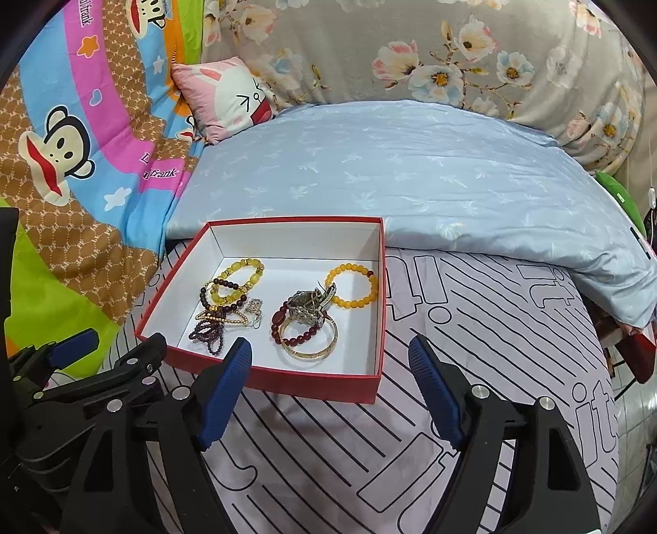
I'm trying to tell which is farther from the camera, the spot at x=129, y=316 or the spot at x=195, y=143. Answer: the spot at x=195, y=143
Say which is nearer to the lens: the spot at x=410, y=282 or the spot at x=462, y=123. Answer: the spot at x=410, y=282
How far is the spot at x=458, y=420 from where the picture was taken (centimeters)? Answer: approximately 6.1 centimeters
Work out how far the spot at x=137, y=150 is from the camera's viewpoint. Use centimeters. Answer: approximately 41.7 centimeters
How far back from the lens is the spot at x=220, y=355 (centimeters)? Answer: approximately 24.3 centimeters
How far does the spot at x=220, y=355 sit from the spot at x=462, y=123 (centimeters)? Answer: approximately 95.6 centimeters
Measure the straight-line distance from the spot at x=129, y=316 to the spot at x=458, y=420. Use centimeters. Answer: approximately 40.6 centimeters
